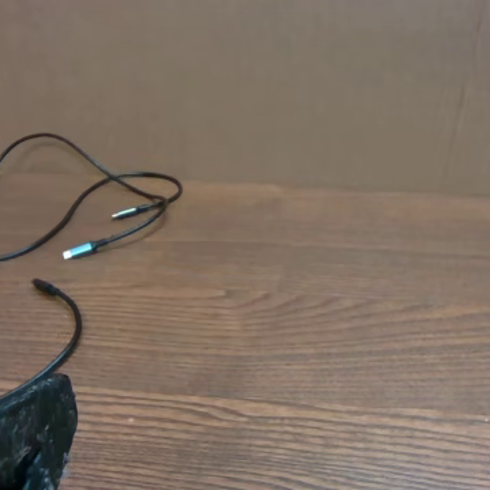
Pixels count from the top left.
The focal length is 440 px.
How far must I push the gripper forward so the fingertips line up with the small plug at pixel [85, 249] in cm?
About 32.7 cm, forward only.

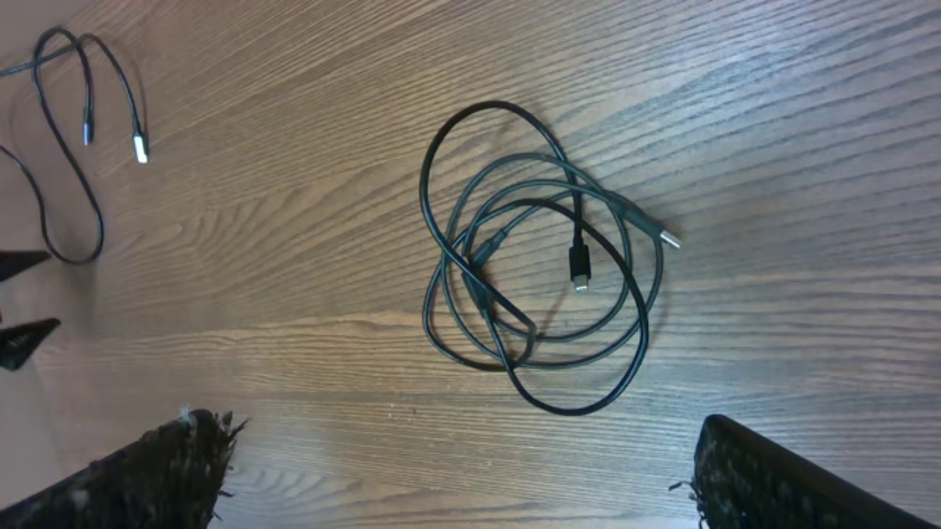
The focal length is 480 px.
How far must I push the gripper forward so the fingertips line up with the small plug at pixel [580, 257] in cm?
About 20.7 cm, forward only.

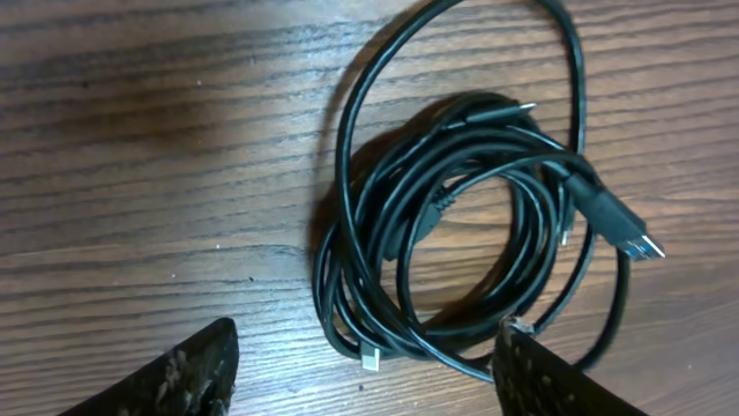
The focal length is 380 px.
How far must I push the gripper forward so the fingertips line up with the black USB plug at pixel [614, 221] in cm?
About 6.1 cm, forward only.

